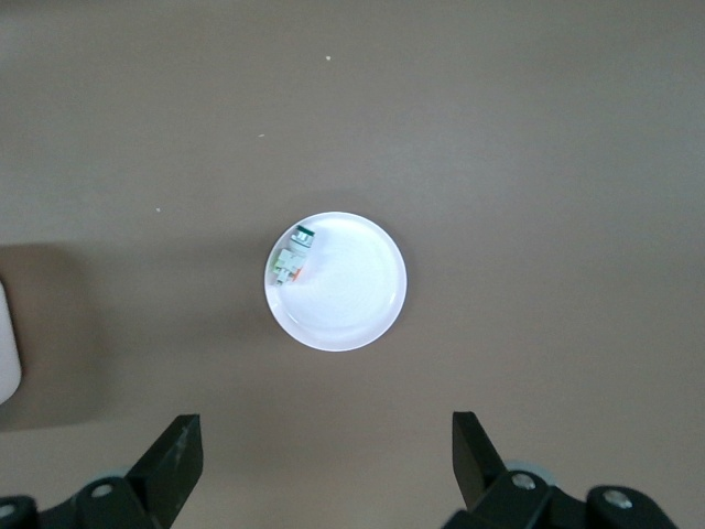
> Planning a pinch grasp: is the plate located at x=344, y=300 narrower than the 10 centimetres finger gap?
No
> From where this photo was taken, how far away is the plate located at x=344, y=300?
574 millimetres
